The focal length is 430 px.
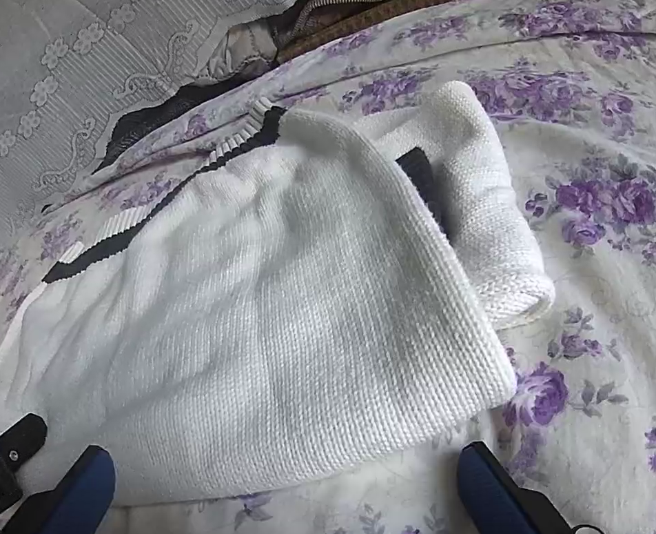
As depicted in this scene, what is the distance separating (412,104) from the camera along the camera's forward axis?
0.784 feet

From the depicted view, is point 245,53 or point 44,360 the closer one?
point 44,360

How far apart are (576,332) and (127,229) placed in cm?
30.7

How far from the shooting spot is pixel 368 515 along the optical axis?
92 millimetres

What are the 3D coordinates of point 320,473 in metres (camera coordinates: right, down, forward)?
(-0.001, 0.056, 0.106)

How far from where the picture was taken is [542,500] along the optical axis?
7.3 centimetres

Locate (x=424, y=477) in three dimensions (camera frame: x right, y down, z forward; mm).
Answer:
(25, 52, 95)

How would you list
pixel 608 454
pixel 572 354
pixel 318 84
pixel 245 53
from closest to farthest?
1. pixel 608 454
2. pixel 572 354
3. pixel 318 84
4. pixel 245 53

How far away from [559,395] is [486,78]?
0.191m

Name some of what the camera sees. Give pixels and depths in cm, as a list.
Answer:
- folded sleeve (498, 219): 13.6 cm

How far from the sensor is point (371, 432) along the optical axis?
10.4 centimetres

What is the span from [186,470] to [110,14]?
58.9 centimetres

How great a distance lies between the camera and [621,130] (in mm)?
151

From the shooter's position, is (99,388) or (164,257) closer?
(99,388)

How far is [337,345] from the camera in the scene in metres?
0.129

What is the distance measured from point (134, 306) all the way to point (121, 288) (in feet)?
0.103

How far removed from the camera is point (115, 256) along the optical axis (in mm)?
284

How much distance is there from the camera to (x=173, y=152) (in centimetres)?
36.4
